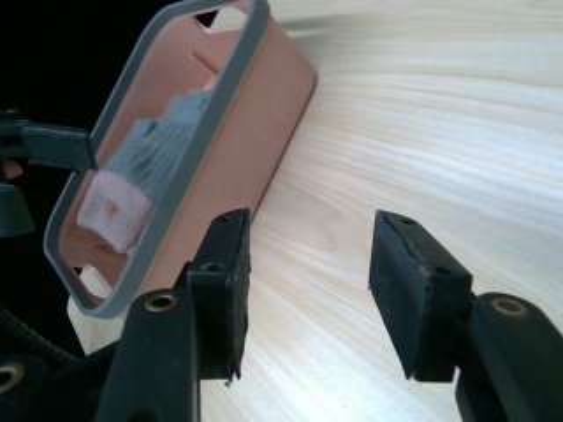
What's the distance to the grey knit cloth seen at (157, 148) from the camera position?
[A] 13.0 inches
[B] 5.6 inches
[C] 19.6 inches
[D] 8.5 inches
A
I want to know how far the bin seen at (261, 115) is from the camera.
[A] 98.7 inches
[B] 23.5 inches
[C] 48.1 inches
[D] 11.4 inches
D
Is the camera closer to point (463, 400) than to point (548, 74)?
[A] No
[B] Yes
B
